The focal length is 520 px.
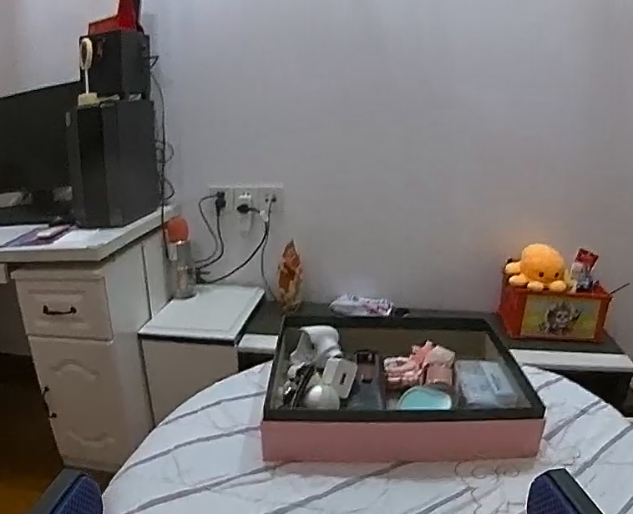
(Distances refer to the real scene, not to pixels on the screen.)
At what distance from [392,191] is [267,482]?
4.264ft

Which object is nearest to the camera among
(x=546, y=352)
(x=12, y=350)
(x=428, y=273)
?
(x=546, y=352)

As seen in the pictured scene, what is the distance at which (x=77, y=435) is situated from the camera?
1.39 m

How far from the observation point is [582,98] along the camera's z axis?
1.47 meters

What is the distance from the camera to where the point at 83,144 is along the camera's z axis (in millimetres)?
1346

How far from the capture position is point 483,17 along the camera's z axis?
1.45 m

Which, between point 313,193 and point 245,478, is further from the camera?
point 313,193

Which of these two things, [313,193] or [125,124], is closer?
[125,124]

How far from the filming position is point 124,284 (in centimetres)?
134.9

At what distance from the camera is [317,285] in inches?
68.43

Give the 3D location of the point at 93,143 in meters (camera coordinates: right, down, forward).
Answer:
(-0.627, -0.339, 1.347)

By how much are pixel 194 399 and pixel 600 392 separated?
1264 mm

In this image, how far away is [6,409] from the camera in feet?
5.59

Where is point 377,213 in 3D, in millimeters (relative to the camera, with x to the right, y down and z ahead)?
(197, -143, 1653)

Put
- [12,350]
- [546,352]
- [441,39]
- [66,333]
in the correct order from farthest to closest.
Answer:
[12,350] > [441,39] > [546,352] > [66,333]

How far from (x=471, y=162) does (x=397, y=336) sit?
105.9 centimetres

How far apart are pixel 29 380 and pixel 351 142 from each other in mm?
1639

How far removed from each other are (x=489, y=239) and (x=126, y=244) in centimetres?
112.9

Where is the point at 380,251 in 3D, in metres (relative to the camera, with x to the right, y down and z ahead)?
(0.209, -0.020, 1.685)

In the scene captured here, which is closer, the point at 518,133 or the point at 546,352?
the point at 546,352

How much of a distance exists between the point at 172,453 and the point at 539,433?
0.37 meters

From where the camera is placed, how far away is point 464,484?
1.416 feet

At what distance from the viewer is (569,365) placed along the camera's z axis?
130.9 centimetres
